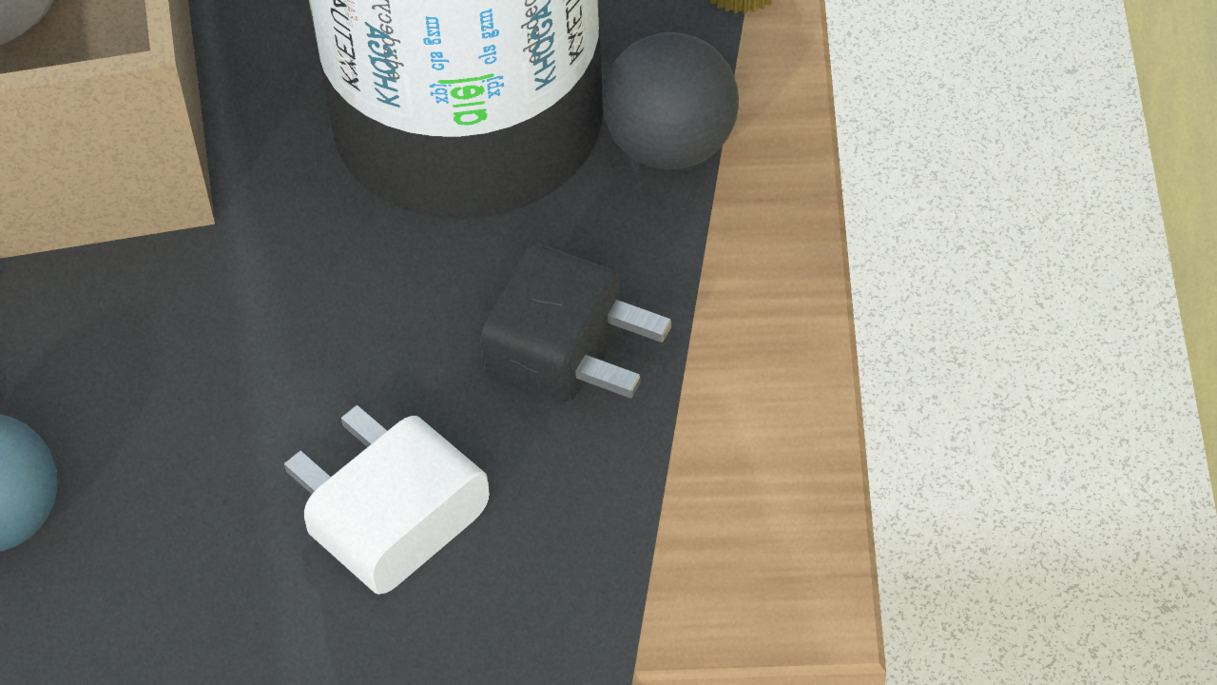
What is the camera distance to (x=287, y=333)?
799 millimetres

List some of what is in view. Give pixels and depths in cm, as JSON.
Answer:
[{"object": "charger", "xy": [391, 499], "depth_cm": 73.6}]

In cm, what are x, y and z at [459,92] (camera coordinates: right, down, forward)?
(-4.4, -7.4, 77.4)

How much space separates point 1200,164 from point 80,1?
867 mm

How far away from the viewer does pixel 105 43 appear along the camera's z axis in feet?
2.845

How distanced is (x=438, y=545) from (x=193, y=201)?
0.145 m

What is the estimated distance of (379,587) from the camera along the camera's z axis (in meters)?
0.738

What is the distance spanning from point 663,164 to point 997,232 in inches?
35.30

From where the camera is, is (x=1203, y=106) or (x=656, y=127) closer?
(x=656, y=127)

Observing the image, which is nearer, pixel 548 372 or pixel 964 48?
pixel 548 372

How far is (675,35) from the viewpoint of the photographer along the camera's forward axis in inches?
31.94

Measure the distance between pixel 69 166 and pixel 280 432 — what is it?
0.104 meters

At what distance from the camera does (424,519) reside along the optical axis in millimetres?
734

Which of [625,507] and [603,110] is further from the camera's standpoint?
[603,110]

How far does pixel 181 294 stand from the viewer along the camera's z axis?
31.85 inches

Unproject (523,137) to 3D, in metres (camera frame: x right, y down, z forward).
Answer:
(-0.026, -0.062, 0.799)

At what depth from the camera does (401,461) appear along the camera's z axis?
74.4 cm

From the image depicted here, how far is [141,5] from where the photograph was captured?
0.877m
